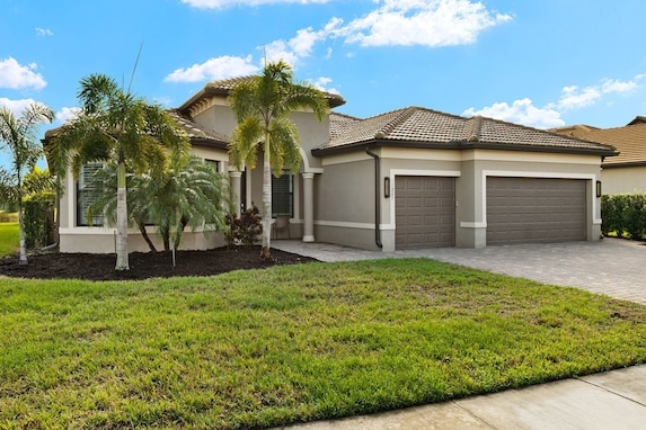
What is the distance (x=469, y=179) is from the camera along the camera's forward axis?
1398 centimetres

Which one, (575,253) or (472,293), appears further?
(575,253)

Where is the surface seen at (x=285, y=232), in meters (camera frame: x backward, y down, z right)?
(-16.57, 0.65, -1.39)

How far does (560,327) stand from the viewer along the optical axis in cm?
578

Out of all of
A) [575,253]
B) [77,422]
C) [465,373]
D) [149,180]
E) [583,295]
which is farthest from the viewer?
[575,253]

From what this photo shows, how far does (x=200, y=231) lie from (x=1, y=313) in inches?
248

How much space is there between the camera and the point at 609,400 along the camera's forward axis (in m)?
3.95

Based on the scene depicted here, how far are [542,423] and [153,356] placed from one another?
3665mm

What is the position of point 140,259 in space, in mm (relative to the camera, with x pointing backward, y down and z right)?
(-11044, 1106, -4542)

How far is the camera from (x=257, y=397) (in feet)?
12.4

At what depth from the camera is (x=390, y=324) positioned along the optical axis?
5.70 meters

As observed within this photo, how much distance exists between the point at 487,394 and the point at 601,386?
1.18 m

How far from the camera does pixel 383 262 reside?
10202 mm

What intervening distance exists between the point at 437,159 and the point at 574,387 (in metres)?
10.3

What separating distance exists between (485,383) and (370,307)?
254cm

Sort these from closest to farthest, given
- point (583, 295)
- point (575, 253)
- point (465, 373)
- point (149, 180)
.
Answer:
point (465, 373) → point (583, 295) → point (149, 180) → point (575, 253)

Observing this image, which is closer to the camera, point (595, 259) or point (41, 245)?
point (595, 259)

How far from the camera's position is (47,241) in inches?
571

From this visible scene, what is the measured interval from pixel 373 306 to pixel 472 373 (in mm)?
2373

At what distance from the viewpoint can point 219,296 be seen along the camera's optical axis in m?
7.02

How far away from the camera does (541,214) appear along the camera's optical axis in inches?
603

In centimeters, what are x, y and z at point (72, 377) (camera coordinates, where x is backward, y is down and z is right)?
(-416, 152, -233)

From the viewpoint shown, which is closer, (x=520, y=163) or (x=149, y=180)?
(x=149, y=180)
